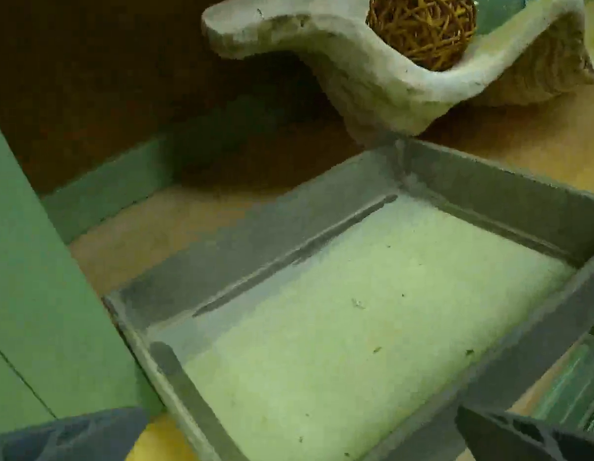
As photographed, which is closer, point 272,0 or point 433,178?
point 433,178

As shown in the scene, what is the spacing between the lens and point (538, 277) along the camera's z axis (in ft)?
0.988

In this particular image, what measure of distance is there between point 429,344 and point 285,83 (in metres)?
0.443

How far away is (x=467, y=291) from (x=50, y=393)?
25.2 cm

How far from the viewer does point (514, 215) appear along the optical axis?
0.339m

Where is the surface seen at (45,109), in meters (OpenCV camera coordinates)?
(-0.247, -0.122, 0.459)

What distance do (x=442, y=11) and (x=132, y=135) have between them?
336 millimetres

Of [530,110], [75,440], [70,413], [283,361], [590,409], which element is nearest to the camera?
[75,440]

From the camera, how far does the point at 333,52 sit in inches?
13.87

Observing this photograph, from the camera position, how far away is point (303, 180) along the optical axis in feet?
1.592

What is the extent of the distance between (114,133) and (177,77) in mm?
96

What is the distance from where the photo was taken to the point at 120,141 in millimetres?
515

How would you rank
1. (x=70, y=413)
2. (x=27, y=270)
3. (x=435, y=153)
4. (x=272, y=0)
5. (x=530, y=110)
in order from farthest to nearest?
(x=530, y=110), (x=272, y=0), (x=435, y=153), (x=70, y=413), (x=27, y=270)

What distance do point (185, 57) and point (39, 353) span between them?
406mm

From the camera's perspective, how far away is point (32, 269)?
20.7 centimetres

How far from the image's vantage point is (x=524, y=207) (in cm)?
32.8

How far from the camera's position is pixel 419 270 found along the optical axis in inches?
13.05

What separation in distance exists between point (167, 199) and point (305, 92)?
0.823ft

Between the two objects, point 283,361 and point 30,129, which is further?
point 30,129

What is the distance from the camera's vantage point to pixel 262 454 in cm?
23.7

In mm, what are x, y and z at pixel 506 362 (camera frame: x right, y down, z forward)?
(94, 58, 205)

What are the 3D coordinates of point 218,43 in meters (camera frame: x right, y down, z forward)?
(-0.060, -0.144, 0.371)

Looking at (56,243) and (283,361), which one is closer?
(56,243)
